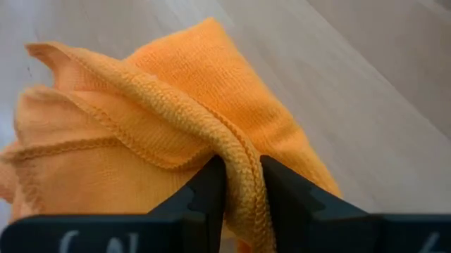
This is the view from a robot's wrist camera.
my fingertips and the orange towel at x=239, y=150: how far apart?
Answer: 19 mm.
